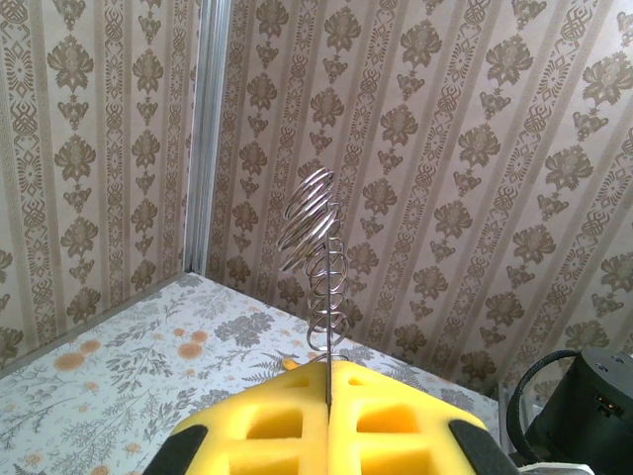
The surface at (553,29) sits 0.568 metres from the camera.
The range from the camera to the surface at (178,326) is 0.730 metres.
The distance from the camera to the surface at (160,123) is 0.728 metres.
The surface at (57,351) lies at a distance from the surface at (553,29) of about 0.916 metres.
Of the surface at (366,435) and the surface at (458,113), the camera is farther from the surface at (458,113).
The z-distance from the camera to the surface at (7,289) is 0.557 metres.
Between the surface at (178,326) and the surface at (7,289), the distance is 0.271 metres.
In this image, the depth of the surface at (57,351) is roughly 0.615 metres.
